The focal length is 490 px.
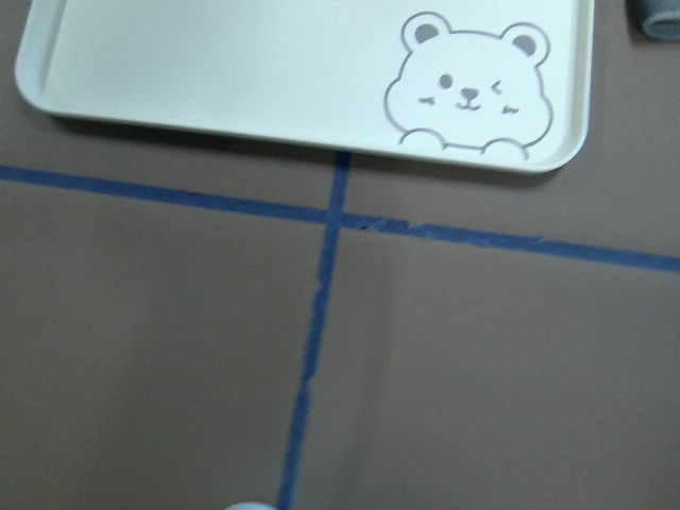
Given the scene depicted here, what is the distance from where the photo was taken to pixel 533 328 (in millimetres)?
310

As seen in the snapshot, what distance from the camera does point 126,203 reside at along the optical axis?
1.063ft

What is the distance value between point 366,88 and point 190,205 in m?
0.142

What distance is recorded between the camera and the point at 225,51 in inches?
13.40

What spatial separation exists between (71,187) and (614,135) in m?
0.365

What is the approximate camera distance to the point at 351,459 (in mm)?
298

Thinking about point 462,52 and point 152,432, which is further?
point 462,52

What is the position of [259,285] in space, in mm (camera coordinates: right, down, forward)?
(-52, 20, 315)

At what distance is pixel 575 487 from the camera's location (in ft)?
0.969

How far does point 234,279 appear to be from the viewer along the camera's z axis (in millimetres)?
316

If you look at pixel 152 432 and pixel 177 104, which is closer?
pixel 152 432

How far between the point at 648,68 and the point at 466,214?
16.6 centimetres

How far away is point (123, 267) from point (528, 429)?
10.80 inches

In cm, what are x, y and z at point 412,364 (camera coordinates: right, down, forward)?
(4.5, 7.0, 30.7)

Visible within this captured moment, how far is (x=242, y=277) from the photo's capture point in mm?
316

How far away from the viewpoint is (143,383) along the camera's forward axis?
12.04 inches

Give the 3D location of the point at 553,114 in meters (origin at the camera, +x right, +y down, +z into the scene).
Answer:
(0.143, -0.094, 0.331)

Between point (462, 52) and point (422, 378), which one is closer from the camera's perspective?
point (422, 378)

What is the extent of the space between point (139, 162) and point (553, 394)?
0.306m

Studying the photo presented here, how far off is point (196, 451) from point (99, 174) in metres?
0.190

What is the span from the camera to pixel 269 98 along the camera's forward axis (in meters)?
0.334
